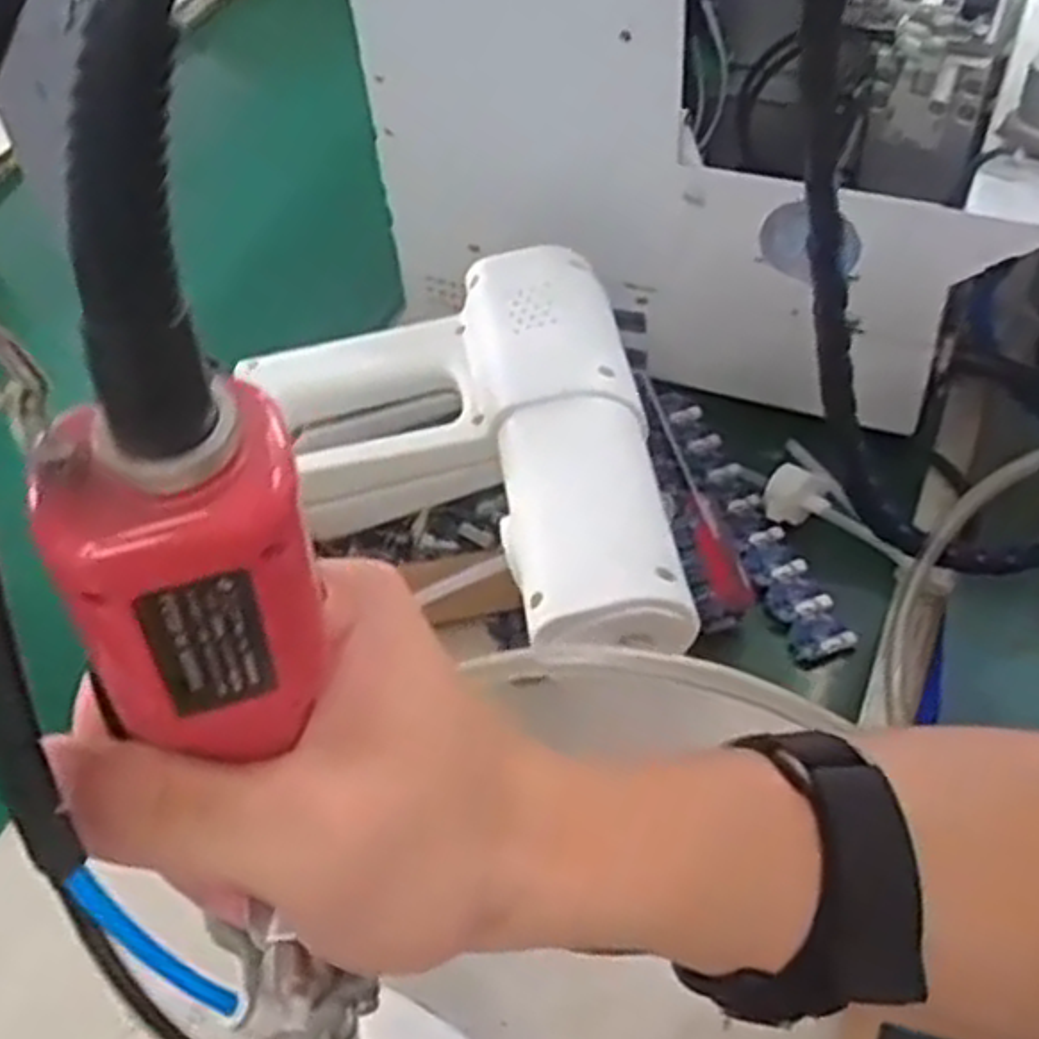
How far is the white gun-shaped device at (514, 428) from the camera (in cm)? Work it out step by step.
Opposite edges: (495, 254), (669, 653)
Physical size ≈ 18.9 cm
Size in the image = sqrt((669 - 495)^2 + (653 - 254)^2) = 435 px
Focal length ≈ 1150 px
Distance from the camera = focal length * physical size / size in the image = 1150 * 18.9 / 435 = 50.0 cm
